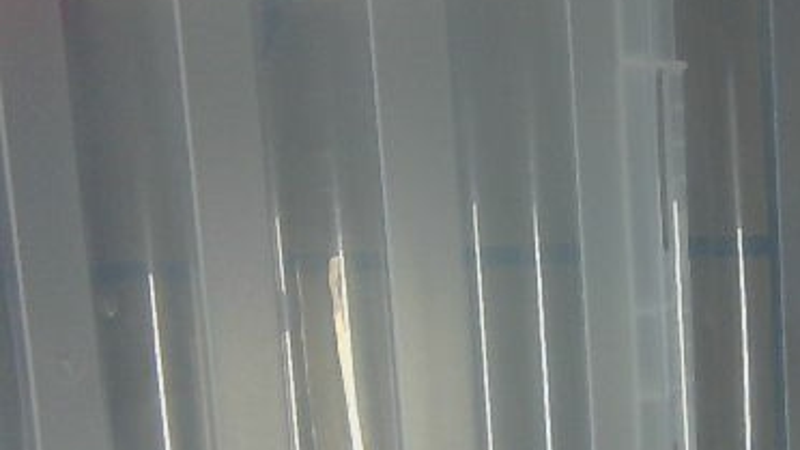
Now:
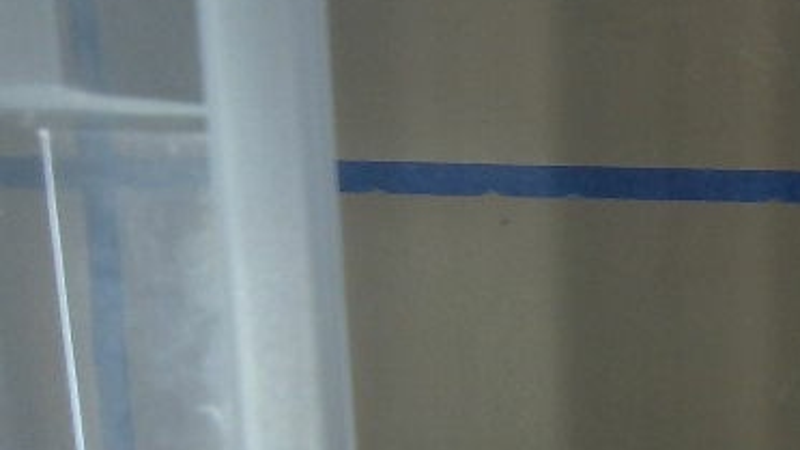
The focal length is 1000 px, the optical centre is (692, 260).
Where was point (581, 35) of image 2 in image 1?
out of view
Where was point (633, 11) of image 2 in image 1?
out of view
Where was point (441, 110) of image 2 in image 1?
out of view
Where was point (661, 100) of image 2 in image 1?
out of view
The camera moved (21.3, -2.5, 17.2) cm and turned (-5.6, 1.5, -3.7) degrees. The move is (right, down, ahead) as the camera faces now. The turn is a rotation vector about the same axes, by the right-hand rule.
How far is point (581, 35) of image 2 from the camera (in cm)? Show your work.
Same point in image 1: out of view, so can't triangulate
Depth by eye ≈ 29.5 cm
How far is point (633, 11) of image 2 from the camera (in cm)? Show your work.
Same point in image 1: out of view, so can't triangulate
Depth by eye ≈ 29.3 cm
